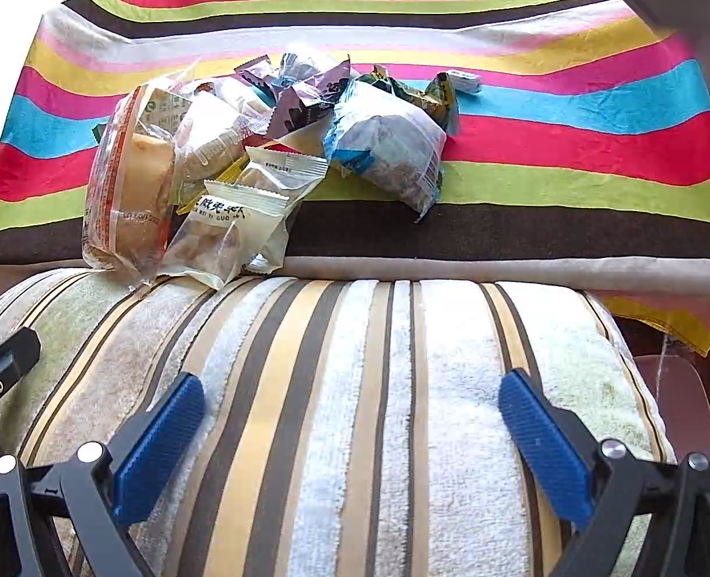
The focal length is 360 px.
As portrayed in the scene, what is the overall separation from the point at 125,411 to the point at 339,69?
238mm

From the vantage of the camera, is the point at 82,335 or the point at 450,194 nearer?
the point at 82,335

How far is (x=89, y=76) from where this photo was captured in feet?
1.099

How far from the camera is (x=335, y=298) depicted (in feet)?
0.503

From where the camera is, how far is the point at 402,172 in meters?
0.196

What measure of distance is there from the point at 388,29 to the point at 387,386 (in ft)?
1.556

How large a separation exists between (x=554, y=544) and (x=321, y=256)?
0.573 feet

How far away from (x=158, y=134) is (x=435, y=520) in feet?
0.710

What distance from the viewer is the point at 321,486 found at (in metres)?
0.082

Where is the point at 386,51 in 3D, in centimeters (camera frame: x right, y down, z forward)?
(3.7, -27.9, 35.5)

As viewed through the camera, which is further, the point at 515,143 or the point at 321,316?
the point at 515,143

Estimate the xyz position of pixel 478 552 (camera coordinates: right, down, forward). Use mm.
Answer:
(30, 65, 66)

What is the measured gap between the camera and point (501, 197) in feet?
0.726

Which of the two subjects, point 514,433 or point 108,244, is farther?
point 108,244

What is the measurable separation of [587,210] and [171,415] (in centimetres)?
27.0

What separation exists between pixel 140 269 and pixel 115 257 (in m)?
0.016

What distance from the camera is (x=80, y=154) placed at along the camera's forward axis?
0.292m

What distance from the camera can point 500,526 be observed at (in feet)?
0.233

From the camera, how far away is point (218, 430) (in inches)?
3.84

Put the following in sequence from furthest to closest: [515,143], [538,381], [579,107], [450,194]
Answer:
[579,107] → [515,143] → [450,194] → [538,381]

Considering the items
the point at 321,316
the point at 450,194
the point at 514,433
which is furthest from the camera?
the point at 450,194

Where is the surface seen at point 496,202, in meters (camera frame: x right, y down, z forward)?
(0.094, -0.056, 0.219)

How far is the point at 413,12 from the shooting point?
40.5cm
